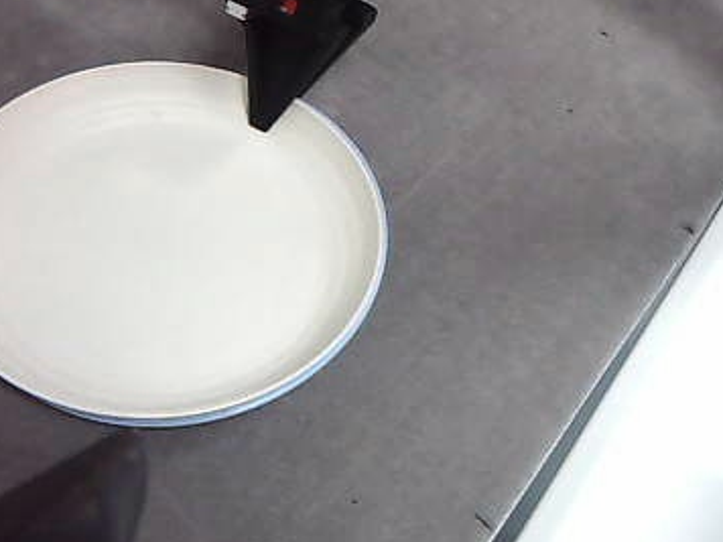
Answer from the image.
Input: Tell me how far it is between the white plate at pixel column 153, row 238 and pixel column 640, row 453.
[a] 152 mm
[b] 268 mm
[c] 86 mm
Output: [b] 268 mm
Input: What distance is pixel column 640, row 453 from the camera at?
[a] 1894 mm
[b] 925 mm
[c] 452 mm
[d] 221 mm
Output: [c] 452 mm
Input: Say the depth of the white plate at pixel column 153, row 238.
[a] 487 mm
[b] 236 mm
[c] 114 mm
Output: [a] 487 mm
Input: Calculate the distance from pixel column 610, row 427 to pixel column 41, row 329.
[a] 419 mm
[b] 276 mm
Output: [b] 276 mm
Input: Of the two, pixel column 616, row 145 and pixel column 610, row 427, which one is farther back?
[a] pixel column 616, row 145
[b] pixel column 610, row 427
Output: [a] pixel column 616, row 145
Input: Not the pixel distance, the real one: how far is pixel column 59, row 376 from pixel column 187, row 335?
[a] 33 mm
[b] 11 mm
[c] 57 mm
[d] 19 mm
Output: [c] 57 mm
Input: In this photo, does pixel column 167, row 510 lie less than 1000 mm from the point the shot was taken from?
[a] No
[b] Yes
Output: [b] Yes
